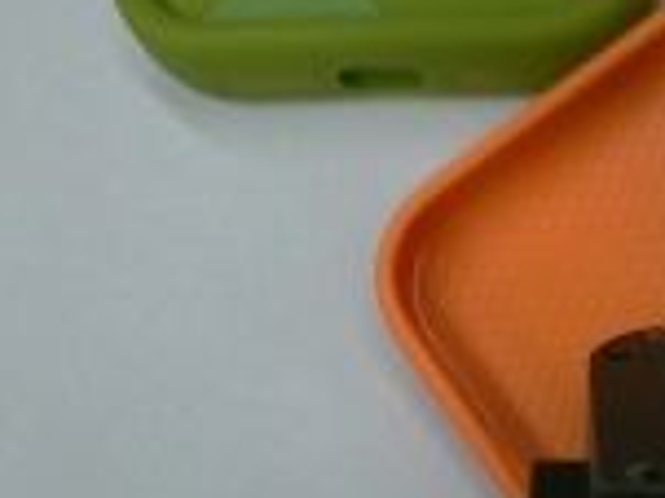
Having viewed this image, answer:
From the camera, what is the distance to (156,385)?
0.139 meters

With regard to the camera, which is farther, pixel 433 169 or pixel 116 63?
pixel 116 63

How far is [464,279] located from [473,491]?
0.027 metres

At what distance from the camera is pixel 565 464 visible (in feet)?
0.268

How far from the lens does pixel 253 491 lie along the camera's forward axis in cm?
12.9

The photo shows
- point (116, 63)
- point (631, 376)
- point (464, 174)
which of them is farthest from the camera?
point (116, 63)

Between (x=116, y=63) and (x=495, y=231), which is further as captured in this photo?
(x=116, y=63)

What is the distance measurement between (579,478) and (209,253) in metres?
0.075

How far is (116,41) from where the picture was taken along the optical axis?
0.159 m

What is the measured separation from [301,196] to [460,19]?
0.033 m

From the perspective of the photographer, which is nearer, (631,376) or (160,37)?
(631,376)

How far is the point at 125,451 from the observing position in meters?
0.137

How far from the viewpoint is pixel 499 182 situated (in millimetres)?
125

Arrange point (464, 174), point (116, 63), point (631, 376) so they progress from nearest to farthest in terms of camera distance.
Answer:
point (631, 376), point (464, 174), point (116, 63)

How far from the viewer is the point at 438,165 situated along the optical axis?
0.439 feet

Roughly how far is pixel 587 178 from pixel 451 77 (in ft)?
0.076

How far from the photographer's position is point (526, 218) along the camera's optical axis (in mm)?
125

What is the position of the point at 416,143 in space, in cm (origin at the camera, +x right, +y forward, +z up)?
(1.2, 13.6, 1.5)

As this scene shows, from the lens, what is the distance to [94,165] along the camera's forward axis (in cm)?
15.3

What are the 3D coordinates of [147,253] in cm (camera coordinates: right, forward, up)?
(-2.5, 14.6, -0.1)

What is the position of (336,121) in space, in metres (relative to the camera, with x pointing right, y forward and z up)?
(0.001, 0.141, 0.018)

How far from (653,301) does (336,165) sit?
0.049 m
